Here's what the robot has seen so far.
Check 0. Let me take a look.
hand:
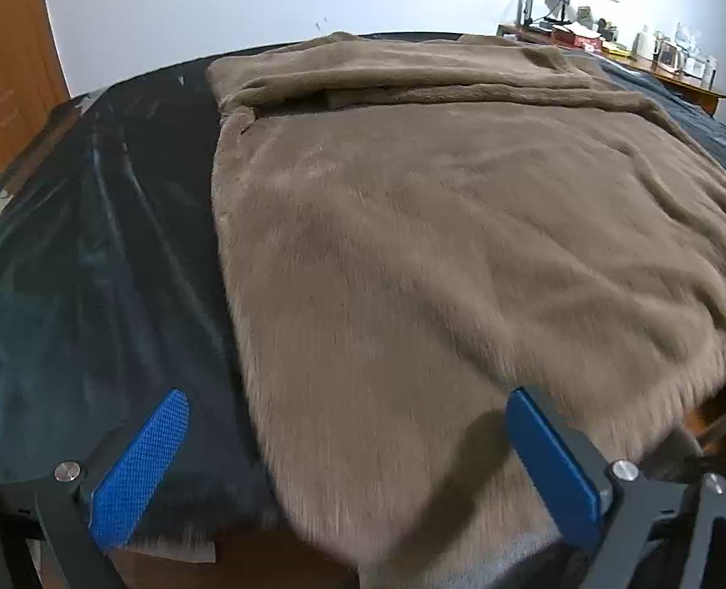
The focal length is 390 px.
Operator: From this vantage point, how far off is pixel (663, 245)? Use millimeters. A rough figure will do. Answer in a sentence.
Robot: It's 181 mm away.
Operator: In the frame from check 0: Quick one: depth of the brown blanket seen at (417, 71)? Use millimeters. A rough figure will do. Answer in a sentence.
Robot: Its depth is about 306 mm.
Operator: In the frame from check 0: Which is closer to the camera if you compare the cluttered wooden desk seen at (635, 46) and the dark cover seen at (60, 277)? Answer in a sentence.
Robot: It's the dark cover.
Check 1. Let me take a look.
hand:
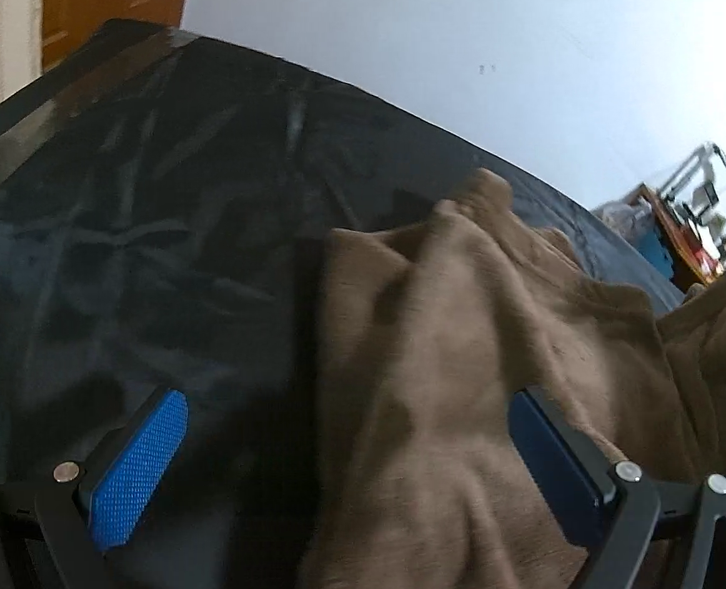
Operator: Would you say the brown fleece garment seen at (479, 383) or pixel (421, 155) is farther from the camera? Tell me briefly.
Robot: Farther: pixel (421, 155)
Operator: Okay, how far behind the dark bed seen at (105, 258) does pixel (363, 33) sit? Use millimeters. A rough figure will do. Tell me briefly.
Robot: About 1005 mm.
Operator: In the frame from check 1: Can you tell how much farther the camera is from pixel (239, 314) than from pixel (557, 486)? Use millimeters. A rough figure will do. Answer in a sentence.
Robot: That's about 103 mm.
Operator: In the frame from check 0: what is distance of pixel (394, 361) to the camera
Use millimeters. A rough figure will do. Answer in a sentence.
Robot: I'd estimate 145 mm.
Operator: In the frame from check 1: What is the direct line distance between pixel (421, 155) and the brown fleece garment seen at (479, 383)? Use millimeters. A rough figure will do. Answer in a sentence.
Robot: That's roughly 229 mm.
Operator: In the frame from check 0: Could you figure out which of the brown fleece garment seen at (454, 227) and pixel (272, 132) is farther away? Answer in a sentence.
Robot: Pixel (272, 132) is the farther one.
